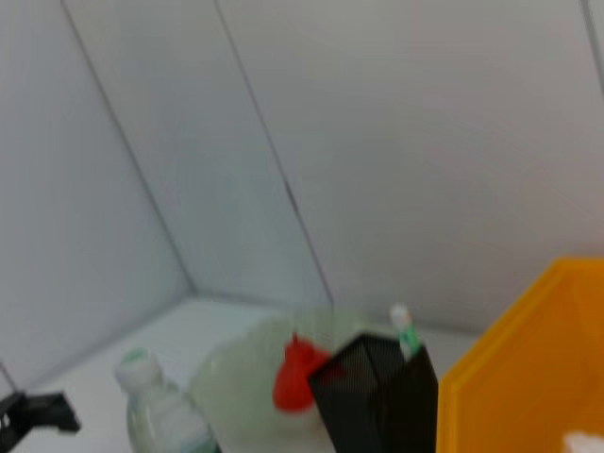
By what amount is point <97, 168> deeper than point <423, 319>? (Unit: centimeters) 30.7
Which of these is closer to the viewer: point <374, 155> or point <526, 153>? point <526, 153>
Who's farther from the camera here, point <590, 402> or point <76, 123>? point <76, 123>
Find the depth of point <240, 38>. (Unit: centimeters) 68.7
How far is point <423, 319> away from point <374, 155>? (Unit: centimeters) 21.0
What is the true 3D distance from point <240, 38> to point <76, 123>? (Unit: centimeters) 42.0
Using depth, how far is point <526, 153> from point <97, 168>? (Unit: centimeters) 73.9
